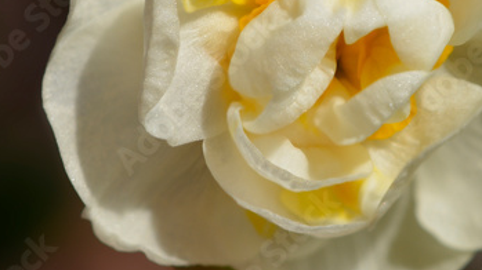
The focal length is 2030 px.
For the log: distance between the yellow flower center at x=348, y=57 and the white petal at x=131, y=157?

16mm.

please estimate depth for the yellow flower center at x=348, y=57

136mm.

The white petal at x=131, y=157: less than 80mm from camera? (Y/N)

N.

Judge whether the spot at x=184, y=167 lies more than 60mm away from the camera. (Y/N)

Y.

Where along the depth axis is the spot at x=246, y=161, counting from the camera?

134mm.

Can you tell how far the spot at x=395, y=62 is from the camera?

134mm.

